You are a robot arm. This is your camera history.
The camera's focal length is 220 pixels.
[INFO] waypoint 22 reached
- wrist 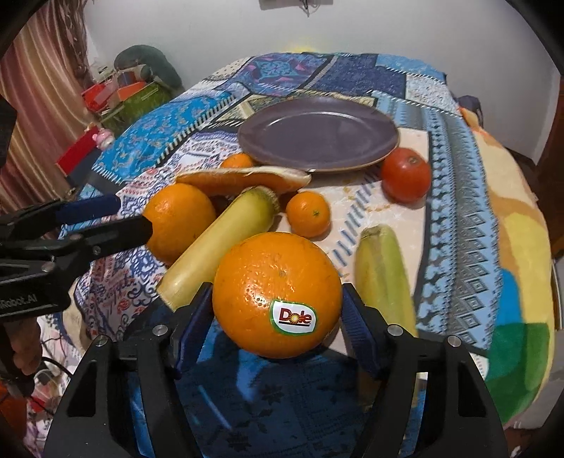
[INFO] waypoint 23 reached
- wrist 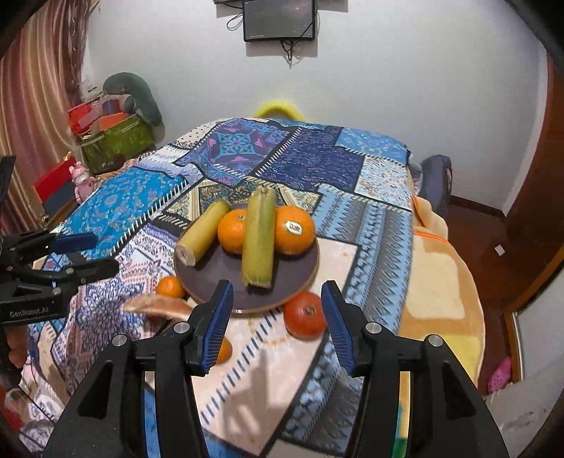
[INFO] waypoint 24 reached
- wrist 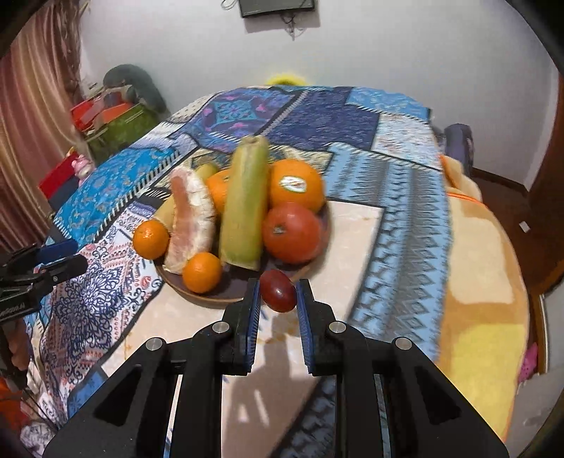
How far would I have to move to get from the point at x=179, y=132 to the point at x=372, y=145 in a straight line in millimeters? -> 389
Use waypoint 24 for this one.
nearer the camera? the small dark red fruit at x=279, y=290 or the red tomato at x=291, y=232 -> small dark red fruit
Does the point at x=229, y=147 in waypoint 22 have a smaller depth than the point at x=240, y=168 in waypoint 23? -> yes
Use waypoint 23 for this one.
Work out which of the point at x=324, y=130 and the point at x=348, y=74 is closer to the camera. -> point at x=324, y=130
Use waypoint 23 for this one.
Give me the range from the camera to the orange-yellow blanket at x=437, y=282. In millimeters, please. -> 248
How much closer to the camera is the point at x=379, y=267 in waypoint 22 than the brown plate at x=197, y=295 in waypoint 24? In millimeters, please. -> 49
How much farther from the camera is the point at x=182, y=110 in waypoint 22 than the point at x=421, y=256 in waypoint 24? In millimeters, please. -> 166
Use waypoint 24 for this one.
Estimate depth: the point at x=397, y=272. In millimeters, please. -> 173
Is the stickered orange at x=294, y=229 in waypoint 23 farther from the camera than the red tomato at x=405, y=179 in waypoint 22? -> yes
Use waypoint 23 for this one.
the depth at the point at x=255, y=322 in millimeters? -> 228
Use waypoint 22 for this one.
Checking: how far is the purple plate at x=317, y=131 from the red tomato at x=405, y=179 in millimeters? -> 133
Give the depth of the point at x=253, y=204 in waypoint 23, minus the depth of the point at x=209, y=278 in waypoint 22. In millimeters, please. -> 115
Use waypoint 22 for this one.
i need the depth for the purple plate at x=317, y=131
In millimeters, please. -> 246
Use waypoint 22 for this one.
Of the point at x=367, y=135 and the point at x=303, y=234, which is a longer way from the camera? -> point at x=367, y=135
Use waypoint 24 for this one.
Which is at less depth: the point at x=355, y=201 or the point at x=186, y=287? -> point at x=186, y=287
